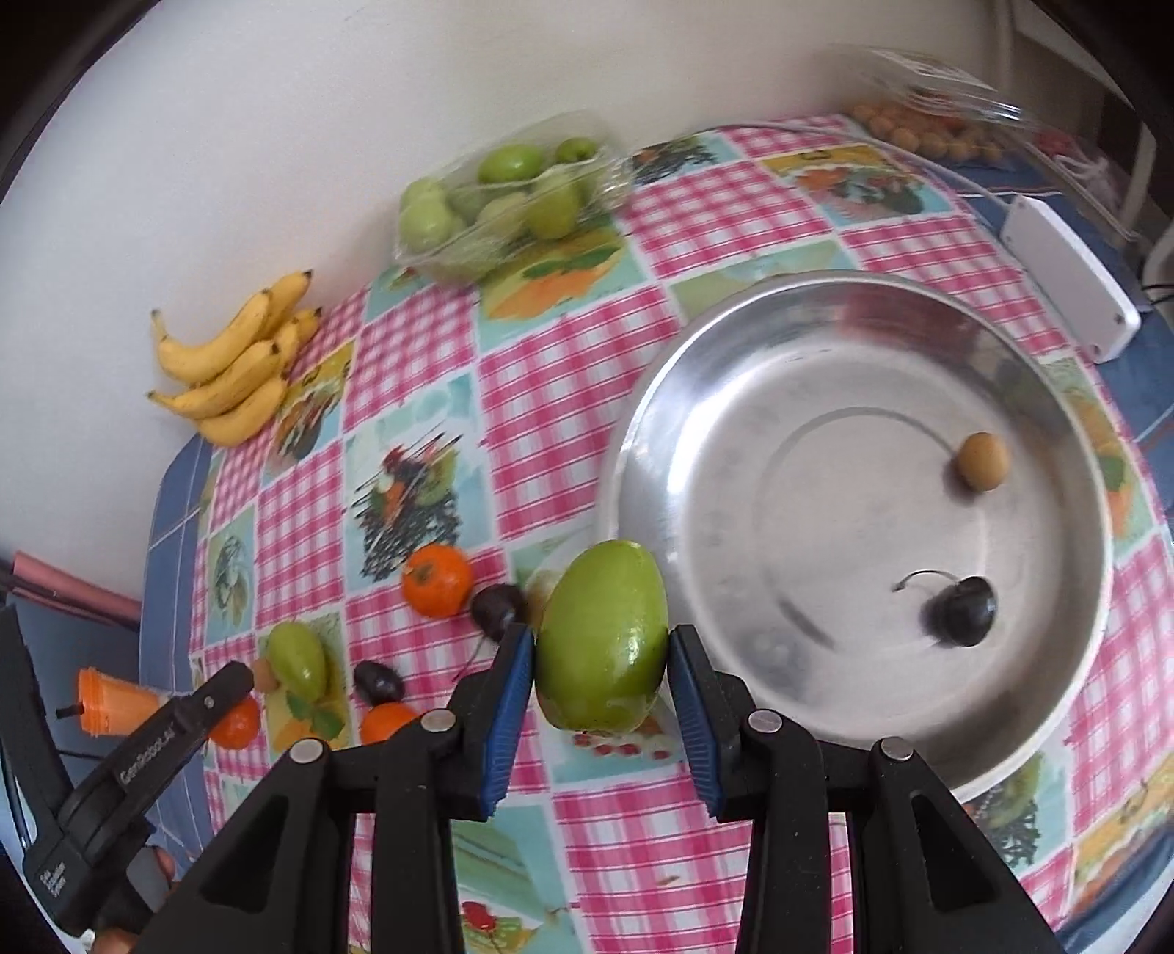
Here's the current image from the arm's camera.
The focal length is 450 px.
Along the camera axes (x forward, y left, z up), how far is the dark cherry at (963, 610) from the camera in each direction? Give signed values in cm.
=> (12.8, -14.1, -3.6)
